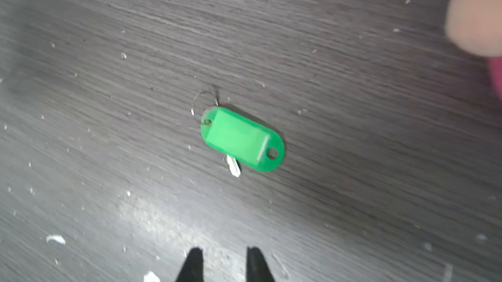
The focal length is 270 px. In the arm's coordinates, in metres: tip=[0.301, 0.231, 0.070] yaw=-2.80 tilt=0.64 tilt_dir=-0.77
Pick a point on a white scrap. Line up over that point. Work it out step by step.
White scrap: pixel (233, 165)
Spot straight below the gripper: (254, 214)
Offset right in the image ≈ -0.011 m
Offset up in the image ≈ 0.025 m
Image right, in the arm's axes = (cos(yaw), sin(yaw)) = (cos(-2.80), sin(-2.80)) = (-0.942, -0.335)
Image up, in the arm's axes = (-sin(yaw), cos(yaw)) = (0.335, -0.942)
Move = offset right * image right + offset up * image up = -0.011 * (-0.942, -0.335) + 0.025 * (0.335, -0.942) = (0.019, -0.020) m
New position = tip + move = (0.301, 0.231) + (0.019, -0.020) = (0.320, 0.211) m
Length of the move = sqrt(0.019^2 + (-0.020)^2) = 0.028 m
Lined up before moving (within 0.02 m)? 0.028 >= 0.02, so no
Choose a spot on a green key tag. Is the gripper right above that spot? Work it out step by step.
Green key tag: pixel (241, 140)
Spot straight below the gripper: (254, 214)
Offset right in the image ≈ -0.005 m
Offset up in the image ≈ 0.039 m
Image right, in the arm's axes = (cos(yaw), sin(yaw)) = (cos(-2.80), sin(-2.80)) = (-0.942, -0.335)
Image up, in the arm's axes = (-sin(yaw), cos(yaw)) = (0.335, -0.942)
Move = offset right * image right + offset up * image up = -0.005 * (-0.942, -0.335) + 0.039 * (0.335, -0.942) = (0.018, -0.035) m
New position = tip + move = (0.301, 0.231) + (0.018, -0.035) = (0.319, 0.196) m
Length of the move = sqrt(0.018^2 + (-0.035)^2) = 0.039 m
Lined up (within 0.02 m)? 0.039 >= 0.02, so no
